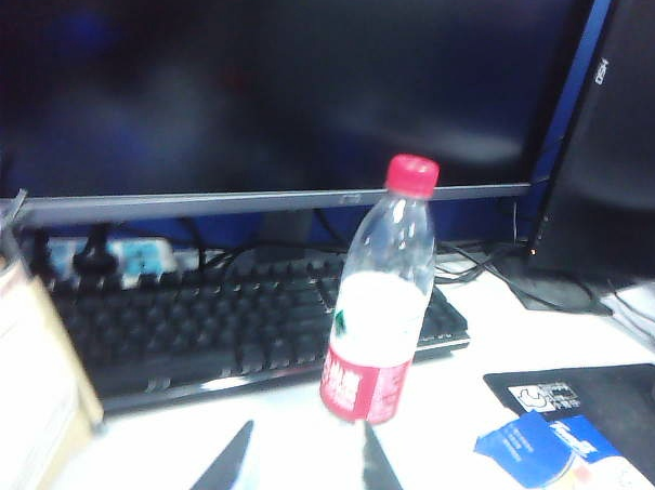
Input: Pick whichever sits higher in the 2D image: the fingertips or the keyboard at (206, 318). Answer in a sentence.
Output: The keyboard at (206, 318) is higher in the 2D image.
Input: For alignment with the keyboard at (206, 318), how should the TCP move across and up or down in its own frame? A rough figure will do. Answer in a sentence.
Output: It's 12 centimeters to the left and 19 centimeters down in the gripper's frame.
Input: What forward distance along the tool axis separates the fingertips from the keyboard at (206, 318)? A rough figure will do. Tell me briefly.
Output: 27 centimeters or so.
